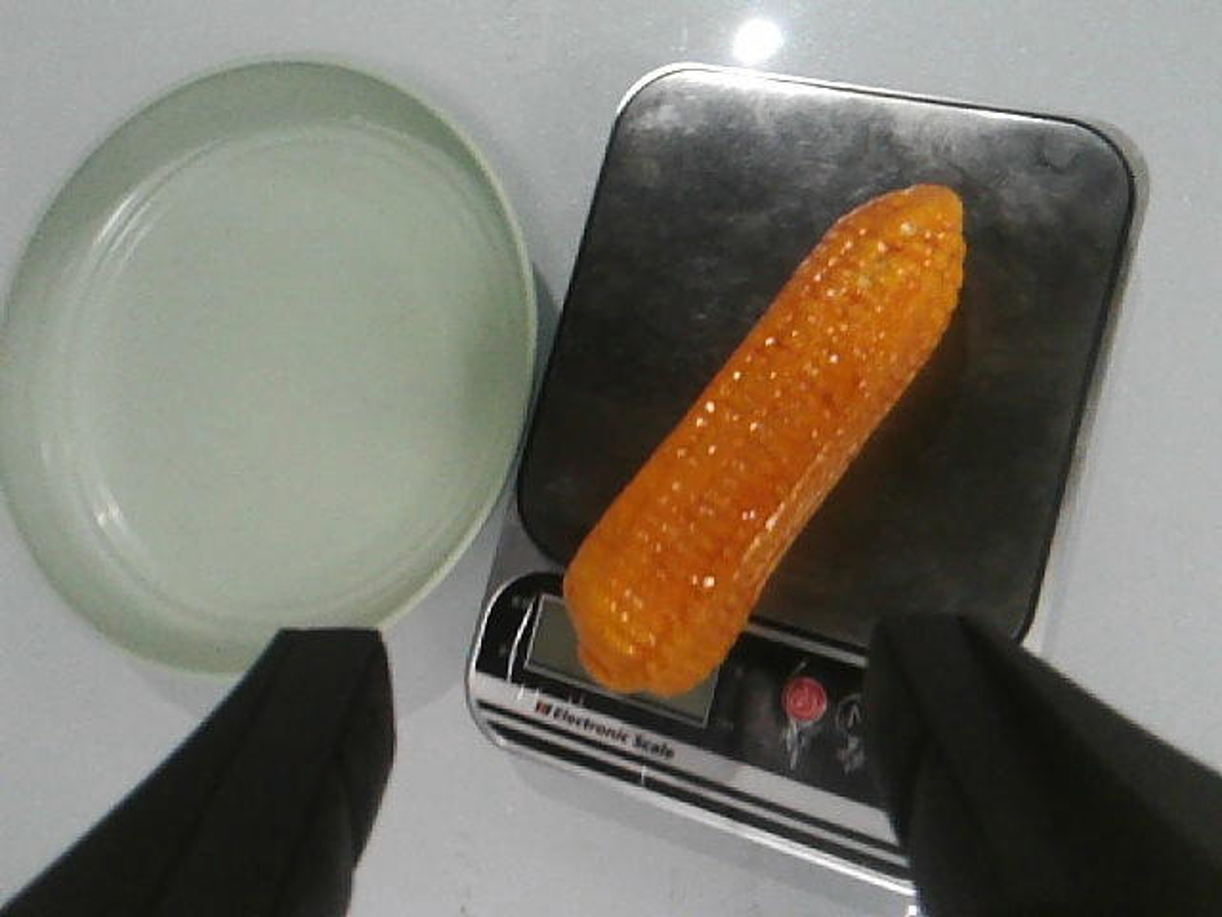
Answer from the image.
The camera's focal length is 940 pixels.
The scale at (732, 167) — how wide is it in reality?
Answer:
134 mm
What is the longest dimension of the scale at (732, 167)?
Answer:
198 mm
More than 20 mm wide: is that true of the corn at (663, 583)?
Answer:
Yes
